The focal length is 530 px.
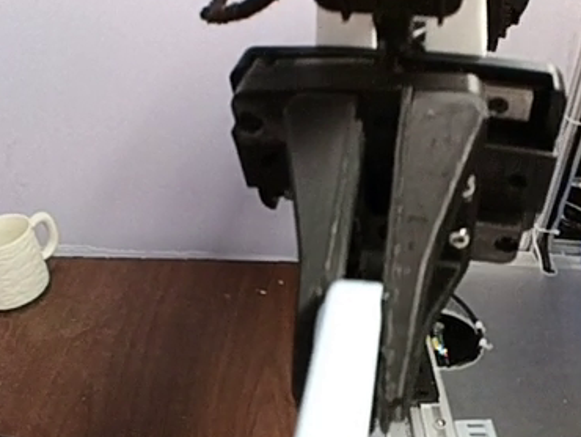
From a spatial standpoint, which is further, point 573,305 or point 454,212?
point 573,305

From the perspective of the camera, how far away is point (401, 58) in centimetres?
14.6

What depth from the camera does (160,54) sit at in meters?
0.636

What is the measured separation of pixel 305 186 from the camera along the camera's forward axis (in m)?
0.129

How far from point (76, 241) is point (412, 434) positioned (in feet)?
1.854

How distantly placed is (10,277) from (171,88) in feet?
0.992

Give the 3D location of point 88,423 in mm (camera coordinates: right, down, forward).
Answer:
(-201, 188, 461)

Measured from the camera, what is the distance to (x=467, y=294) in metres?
0.639

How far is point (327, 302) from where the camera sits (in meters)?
0.108

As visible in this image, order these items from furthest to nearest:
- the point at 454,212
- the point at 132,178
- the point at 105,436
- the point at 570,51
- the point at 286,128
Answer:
the point at 132,178
the point at 570,51
the point at 105,436
the point at 286,128
the point at 454,212

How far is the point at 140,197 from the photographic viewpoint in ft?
2.389

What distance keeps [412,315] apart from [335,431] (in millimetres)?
37

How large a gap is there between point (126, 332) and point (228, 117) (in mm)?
291

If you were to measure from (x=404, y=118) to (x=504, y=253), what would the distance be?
0.222 feet

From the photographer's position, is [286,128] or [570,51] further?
[570,51]

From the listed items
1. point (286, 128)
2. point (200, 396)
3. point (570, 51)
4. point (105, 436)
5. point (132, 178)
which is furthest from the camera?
point (132, 178)

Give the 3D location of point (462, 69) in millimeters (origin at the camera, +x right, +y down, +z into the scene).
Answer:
(49, -45, 146)

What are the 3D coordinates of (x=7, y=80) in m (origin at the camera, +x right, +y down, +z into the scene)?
(-0.393, -0.196, 0.653)

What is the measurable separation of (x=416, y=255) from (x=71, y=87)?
658 mm

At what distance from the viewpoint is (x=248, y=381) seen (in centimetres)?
51.6

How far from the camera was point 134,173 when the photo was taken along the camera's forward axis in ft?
2.337

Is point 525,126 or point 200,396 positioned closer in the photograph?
point 525,126

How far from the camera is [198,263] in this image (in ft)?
2.286
